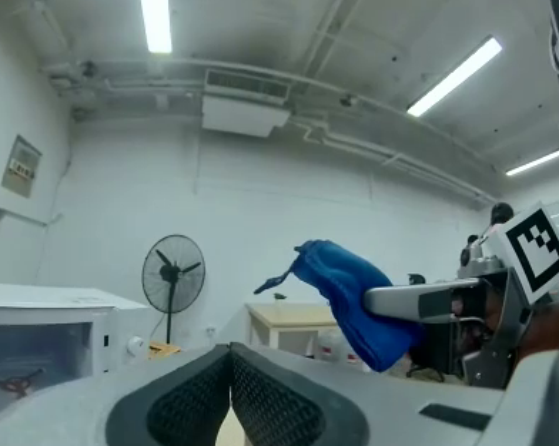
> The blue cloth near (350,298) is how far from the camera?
0.2 m
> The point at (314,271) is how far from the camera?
0.2 m
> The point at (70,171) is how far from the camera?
1.9 m
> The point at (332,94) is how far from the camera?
2.7 m
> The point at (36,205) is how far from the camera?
1.4 m
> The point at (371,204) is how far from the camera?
3.3 m
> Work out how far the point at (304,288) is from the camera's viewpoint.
2.7 m
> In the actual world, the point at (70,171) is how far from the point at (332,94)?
3.6 m
